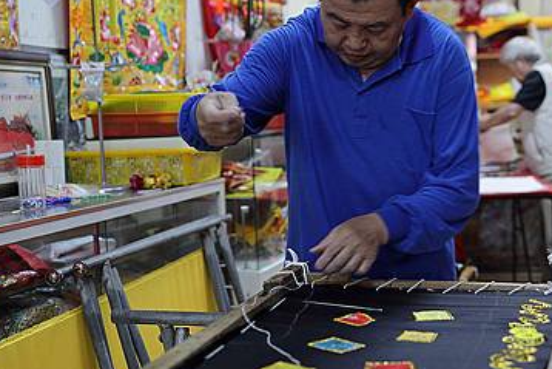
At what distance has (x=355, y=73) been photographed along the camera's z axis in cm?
195

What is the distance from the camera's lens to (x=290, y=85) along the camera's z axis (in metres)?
2.00

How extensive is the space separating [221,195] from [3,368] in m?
1.53

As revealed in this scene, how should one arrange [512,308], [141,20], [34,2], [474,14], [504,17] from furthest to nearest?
[474,14] → [504,17] → [141,20] → [34,2] → [512,308]

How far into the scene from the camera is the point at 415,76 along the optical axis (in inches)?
75.7

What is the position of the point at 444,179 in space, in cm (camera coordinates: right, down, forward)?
(35, -1, 187)

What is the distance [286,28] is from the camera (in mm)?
2030

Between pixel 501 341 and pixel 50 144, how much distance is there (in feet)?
6.06

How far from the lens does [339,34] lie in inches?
71.6

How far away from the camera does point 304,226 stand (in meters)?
2.05

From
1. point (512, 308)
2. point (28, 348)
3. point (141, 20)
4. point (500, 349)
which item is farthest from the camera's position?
point (141, 20)

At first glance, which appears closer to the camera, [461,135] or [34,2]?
[461,135]

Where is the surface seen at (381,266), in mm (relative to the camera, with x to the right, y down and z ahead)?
(241, 187, 2063)

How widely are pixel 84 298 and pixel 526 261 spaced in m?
3.54

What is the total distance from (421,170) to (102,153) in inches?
61.3

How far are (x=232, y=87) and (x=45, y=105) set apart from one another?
4.37 ft

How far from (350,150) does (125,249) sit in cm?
83

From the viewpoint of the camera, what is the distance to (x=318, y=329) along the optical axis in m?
1.62

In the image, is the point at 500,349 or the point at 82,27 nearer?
the point at 500,349

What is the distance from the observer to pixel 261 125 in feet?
6.82

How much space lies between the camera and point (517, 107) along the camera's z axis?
5688 millimetres

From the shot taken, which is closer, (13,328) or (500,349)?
(500,349)

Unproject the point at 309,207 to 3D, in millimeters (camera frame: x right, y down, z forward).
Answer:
(74, 52, 2028)
